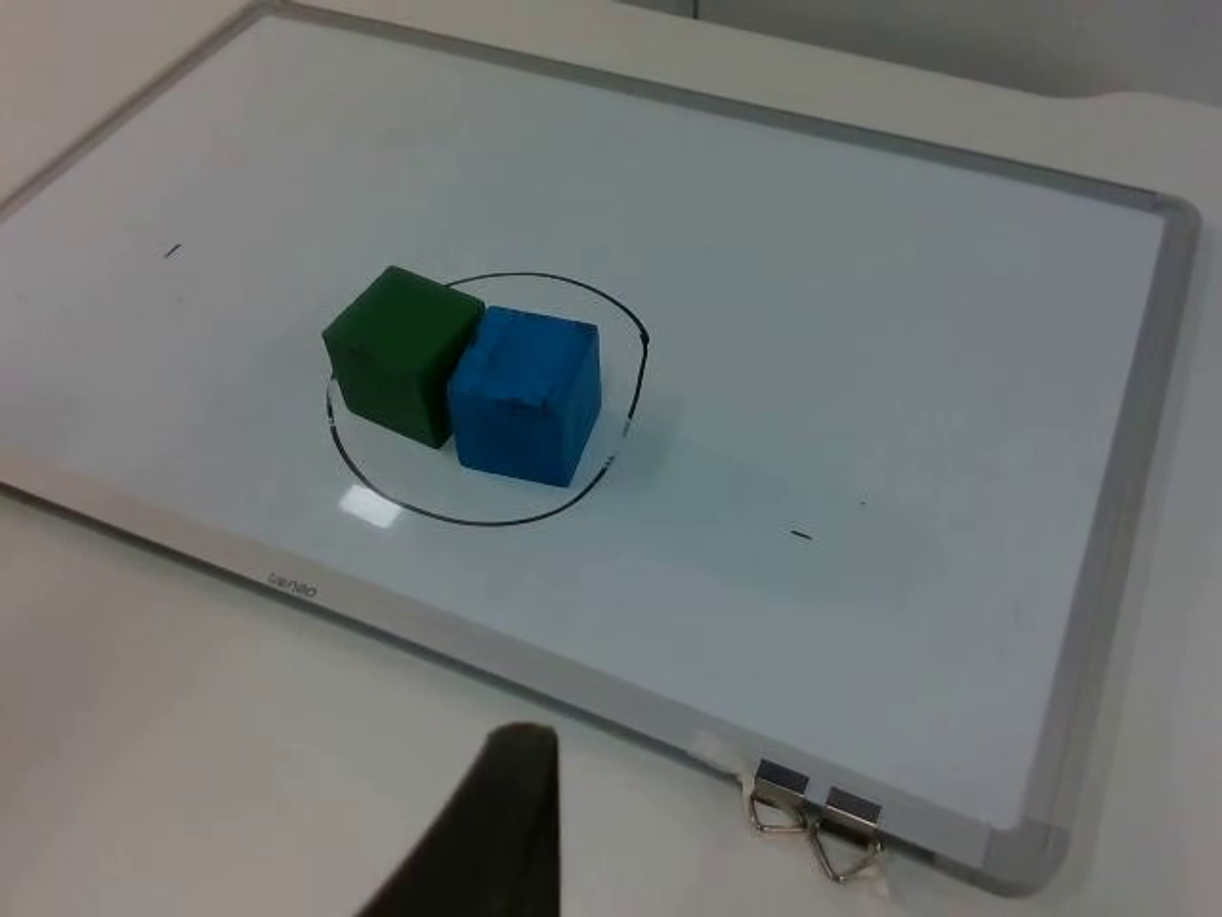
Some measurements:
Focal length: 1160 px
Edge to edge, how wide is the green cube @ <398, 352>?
I'd estimate 0.055 m.
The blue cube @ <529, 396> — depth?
About 0.450 m from the camera.
